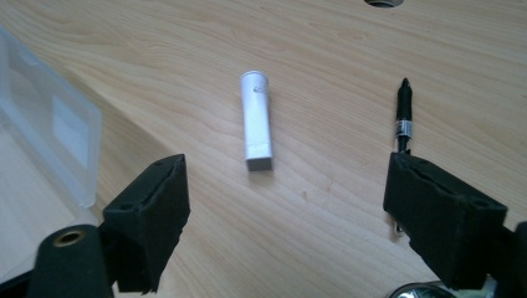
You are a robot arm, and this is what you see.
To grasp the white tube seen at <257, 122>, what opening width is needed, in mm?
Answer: I'd say 19 millimeters.
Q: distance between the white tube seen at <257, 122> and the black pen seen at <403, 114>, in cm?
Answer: About 11.7 centimeters.
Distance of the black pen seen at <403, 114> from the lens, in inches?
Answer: It's roughly 8.5 inches from the lens.
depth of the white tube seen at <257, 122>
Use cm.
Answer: The depth is 20.3 centimeters.
